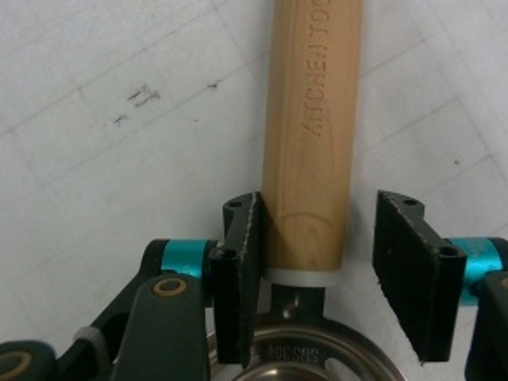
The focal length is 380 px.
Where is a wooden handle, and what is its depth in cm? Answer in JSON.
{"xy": [314, 58], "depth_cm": 8.4}
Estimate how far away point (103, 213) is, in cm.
11.1
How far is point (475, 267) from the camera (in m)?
0.073
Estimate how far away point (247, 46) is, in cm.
10.9
